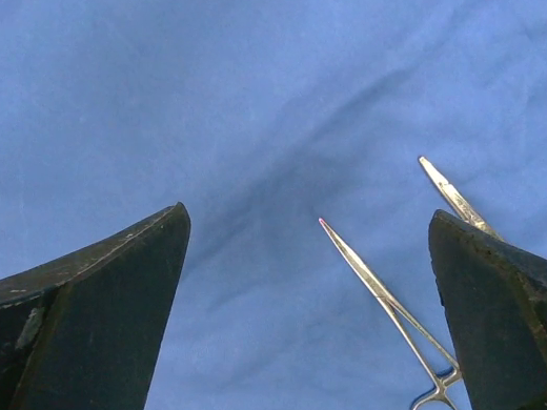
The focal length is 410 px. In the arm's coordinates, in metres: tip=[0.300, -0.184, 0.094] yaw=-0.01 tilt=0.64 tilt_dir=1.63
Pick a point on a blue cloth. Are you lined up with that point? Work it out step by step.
Blue cloth: pixel (259, 68)
Where the gripper would land, going straight down: (315, 169)
Gap right in the image ≈ -0.029 m
Gap up in the image ≈ 0.053 m
Image right, in the arm's axes = (cos(yaw), sin(yaw)) = (cos(-0.01), sin(-0.01)) = (1.000, -0.010)
Image up, in the arm's axes = (-sin(yaw), cos(yaw)) = (0.010, 1.000)
Move = gap right × image right + gap up × image up = -0.029 × (1.000, -0.010) + 0.053 × (0.010, 1.000) = (-0.028, 0.053) m
Target = tip + move = (0.300, -0.184) + (-0.028, 0.053) = (0.272, -0.131) m
Length of the move = √((-0.028)² + 0.053²) = 0.060 m
Lined up (within 0.02 m)? 0.060 ≥ 0.02, so no
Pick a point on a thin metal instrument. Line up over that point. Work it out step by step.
Thin metal instrument: pixel (383, 294)
Where the gripper would land, going straight down: (315, 169)
Gap right in the image ≈ 0.040 m
Gap up in the image ≈ -0.073 m
Image right, in the arm's axes = (cos(yaw), sin(yaw)) = (cos(-0.01), sin(-0.01)) = (1.000, -0.010)
Image up, in the arm's axes = (-sin(yaw), cos(yaw)) = (0.010, 1.000)
Move = gap right × image right + gap up × image up = 0.040 × (1.000, -0.010) + (-0.073) × (0.010, 1.000) = (0.039, -0.073) m
Target = tip + move = (0.300, -0.184) + (0.039, -0.073) = (0.339, -0.257) m
Length of the move = √(0.039² + (-0.073)²) = 0.083 m
Lined up to begin with (within 0.02 m)? 0.083 ≥ 0.02, so no
